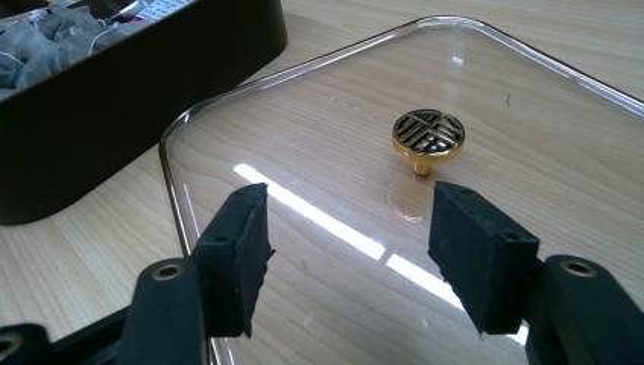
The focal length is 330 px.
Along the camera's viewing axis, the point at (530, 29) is 251 millimeters out.
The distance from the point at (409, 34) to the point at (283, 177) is 169 millimeters.
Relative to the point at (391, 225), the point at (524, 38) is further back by 88 millimeters.
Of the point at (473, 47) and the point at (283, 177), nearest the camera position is the point at (283, 177).
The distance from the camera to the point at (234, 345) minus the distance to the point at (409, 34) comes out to -135 millimeters.
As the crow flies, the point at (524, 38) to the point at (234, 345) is 278 millimeters.
